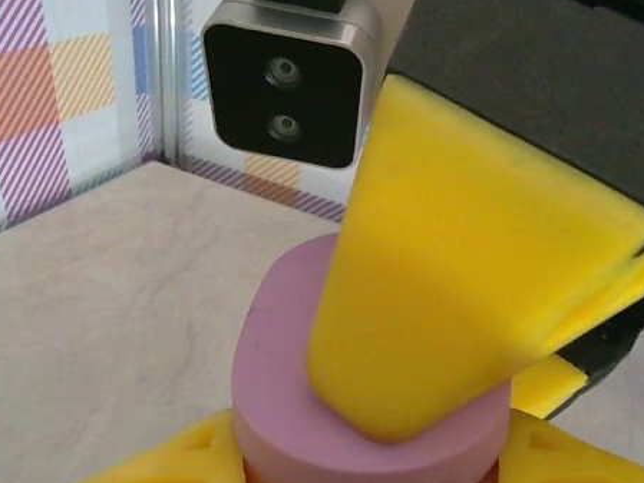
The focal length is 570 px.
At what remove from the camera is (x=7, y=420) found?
1.349 ft

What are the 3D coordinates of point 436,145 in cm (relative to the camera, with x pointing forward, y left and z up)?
(6.0, -1.2, 1.0)

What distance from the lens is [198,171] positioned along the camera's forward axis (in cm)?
85.4

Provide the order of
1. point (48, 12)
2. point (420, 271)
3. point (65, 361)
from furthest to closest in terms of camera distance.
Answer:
point (48, 12) → point (65, 361) → point (420, 271)

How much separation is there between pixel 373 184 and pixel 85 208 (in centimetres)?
65.9

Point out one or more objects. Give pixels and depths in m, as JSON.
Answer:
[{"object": "mauve oval charging case", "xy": [293, 359], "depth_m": 0.078}]

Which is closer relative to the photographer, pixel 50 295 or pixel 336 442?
pixel 336 442

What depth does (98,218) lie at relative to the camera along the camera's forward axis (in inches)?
25.47

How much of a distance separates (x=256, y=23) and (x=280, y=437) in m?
0.10

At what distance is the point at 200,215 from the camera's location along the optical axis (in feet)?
2.22

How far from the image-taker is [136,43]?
0.74 metres

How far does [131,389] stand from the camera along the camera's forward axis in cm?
44.6

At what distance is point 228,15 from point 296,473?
110 mm

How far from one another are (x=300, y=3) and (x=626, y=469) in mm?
119

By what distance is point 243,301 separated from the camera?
549 mm

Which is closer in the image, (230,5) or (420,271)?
(420,271)

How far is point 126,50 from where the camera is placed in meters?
0.73

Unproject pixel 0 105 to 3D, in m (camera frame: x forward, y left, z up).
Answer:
(0.593, 0.324, 0.138)
